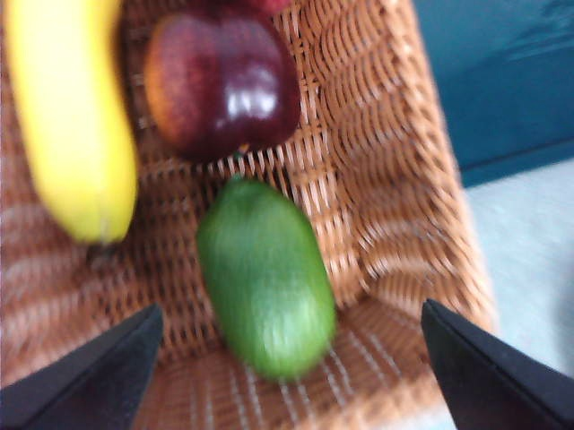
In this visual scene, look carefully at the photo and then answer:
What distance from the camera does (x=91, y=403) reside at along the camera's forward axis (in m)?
0.088

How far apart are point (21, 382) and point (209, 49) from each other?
123 millimetres

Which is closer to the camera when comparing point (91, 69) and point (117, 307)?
point (91, 69)

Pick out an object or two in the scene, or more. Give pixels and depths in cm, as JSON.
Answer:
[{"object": "dark purple fruit", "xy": [224, 85], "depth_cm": 15.5}, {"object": "avocado", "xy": [266, 277], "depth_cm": 15.5}, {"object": "wicker basket", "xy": [377, 161], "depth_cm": 19.1}, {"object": "yellow banana", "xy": [67, 116], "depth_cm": 16.2}]

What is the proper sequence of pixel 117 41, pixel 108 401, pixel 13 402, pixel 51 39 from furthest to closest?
pixel 117 41 > pixel 51 39 > pixel 108 401 > pixel 13 402

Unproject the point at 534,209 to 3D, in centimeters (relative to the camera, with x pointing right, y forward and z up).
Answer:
(14.1, 24.0, 0.4)

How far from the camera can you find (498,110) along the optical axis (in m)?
0.239

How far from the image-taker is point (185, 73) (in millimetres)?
155

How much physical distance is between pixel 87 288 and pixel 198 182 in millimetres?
73

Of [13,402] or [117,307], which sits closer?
[13,402]

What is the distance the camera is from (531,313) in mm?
237

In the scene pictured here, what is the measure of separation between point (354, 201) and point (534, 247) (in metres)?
0.116

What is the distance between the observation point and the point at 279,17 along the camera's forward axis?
21.4 centimetres

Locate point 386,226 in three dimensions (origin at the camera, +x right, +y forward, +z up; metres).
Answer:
(0.044, 0.195, -0.005)

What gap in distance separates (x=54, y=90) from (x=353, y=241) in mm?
151

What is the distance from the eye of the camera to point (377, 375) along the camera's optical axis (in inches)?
6.62

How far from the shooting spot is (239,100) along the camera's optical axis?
0.157 m

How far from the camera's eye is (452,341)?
0.101 metres
